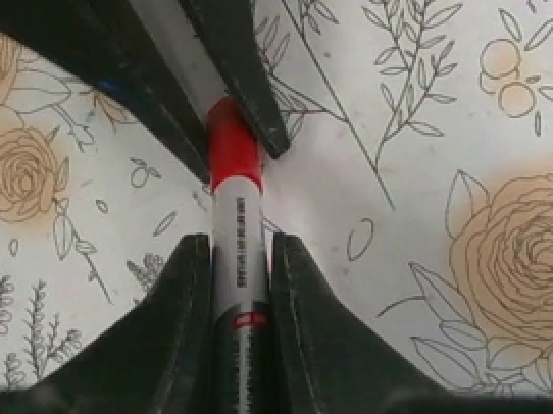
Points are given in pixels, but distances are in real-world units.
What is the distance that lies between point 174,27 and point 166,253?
0.06 m

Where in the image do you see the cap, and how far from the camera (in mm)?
(235, 147), 178 mm

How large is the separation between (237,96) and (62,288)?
82 mm

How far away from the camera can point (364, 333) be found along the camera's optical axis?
0.10 metres

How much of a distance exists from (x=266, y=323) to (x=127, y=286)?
0.10m

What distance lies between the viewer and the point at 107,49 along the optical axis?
0.15 m

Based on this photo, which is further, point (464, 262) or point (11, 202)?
point (11, 202)

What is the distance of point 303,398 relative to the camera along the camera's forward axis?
0.252ft

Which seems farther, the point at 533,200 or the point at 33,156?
the point at 33,156

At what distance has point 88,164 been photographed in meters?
0.22

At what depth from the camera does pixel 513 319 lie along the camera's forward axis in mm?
188

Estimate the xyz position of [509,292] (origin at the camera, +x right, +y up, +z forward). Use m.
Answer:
(0.054, -0.020, 0.188)

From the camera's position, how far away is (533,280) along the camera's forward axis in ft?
0.61

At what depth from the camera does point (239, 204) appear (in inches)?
6.08

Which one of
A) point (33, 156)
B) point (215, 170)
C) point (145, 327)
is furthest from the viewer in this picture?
point (33, 156)

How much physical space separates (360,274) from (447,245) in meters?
0.02

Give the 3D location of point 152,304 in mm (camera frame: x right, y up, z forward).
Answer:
(-16, -13, 106)

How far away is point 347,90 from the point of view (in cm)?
19.9
